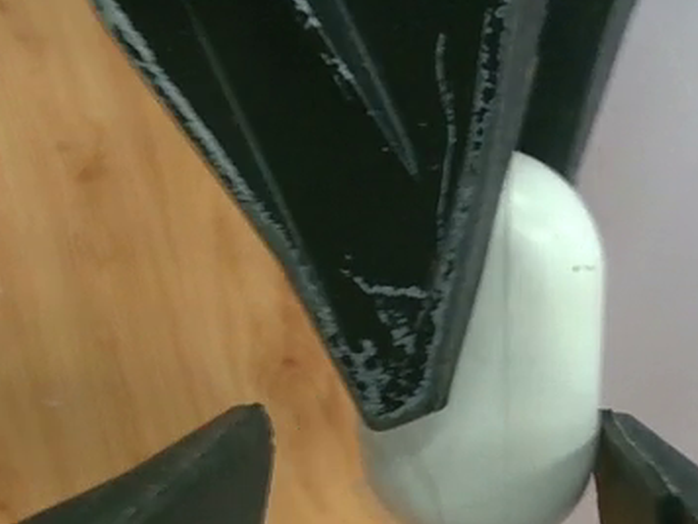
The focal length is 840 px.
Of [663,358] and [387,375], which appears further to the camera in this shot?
[663,358]

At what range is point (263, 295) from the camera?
0.537 m

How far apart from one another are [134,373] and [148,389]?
0.43 inches

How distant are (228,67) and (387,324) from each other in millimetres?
41

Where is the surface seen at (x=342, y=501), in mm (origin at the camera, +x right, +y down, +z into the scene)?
(-3, 142, 494)

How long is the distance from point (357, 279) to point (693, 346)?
1.347ft

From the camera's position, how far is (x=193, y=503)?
112 millimetres

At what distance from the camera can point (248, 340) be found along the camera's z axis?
1.689 feet

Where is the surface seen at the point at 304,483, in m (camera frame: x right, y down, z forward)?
(-0.025, 0.129, 0.488)

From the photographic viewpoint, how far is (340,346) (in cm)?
12.1

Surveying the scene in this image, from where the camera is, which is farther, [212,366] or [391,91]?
[212,366]

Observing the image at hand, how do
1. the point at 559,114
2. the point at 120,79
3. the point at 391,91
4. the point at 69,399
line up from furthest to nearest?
the point at 120,79
the point at 69,399
the point at 559,114
the point at 391,91

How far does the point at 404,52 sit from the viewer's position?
0.106 m

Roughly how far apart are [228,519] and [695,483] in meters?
0.067

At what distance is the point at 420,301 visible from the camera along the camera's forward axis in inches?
4.47

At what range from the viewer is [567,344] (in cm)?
11.8

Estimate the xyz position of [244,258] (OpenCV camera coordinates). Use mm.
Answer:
(-64, -1, 544)

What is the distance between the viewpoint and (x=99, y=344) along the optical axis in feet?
1.527

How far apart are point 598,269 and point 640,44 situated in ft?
1.380

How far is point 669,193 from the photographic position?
483 millimetres

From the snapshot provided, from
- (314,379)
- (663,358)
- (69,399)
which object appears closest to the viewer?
(69,399)

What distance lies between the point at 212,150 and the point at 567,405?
62 mm

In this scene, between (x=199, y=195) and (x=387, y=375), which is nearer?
(x=387, y=375)
